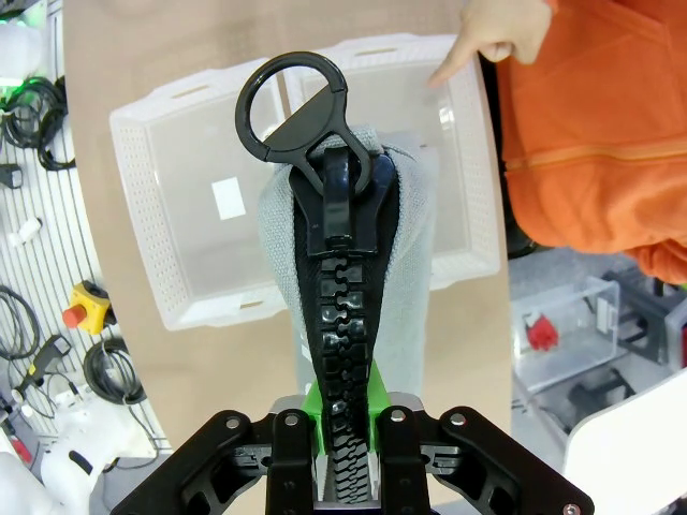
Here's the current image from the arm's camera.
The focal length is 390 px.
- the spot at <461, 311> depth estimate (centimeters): 54.1
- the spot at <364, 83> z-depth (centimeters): 46.0
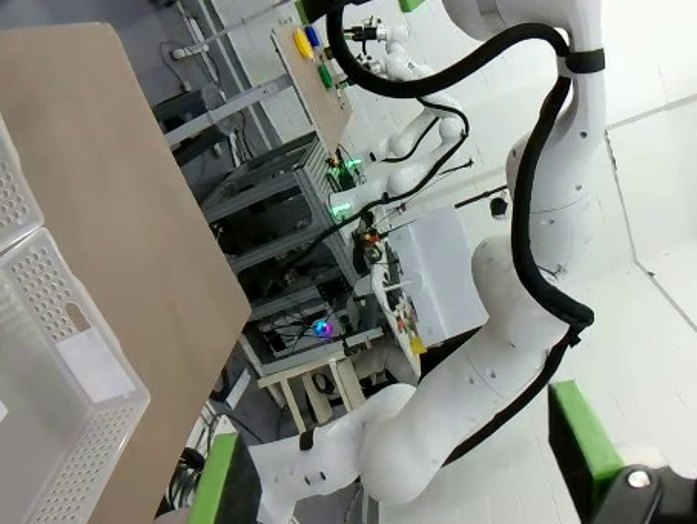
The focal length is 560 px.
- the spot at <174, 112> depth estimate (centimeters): 249.8
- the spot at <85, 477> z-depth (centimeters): 45.7
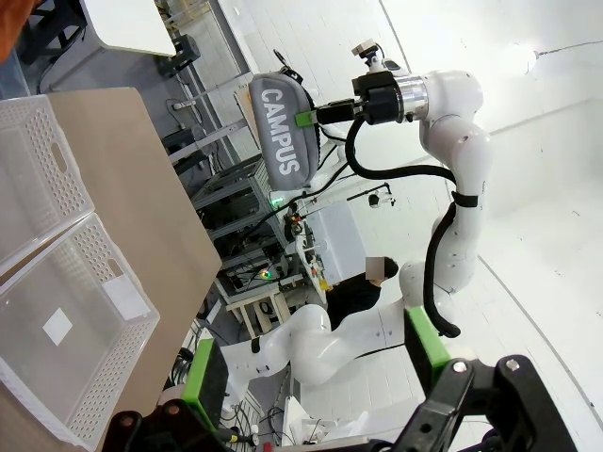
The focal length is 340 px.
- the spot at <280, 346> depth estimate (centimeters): 86.3
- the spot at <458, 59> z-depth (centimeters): 332.1
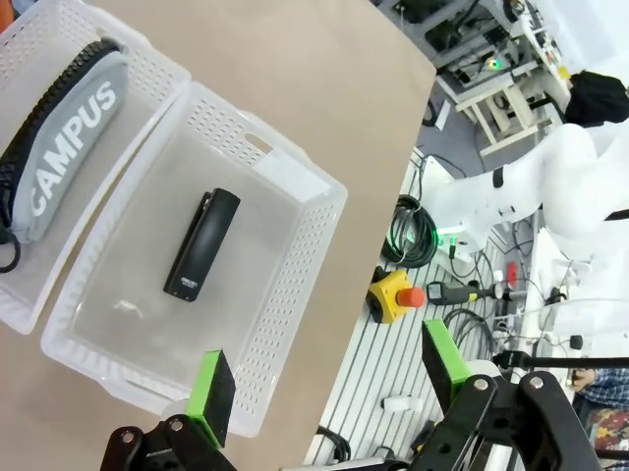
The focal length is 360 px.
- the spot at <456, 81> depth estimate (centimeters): 231.4
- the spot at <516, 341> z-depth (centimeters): 85.0
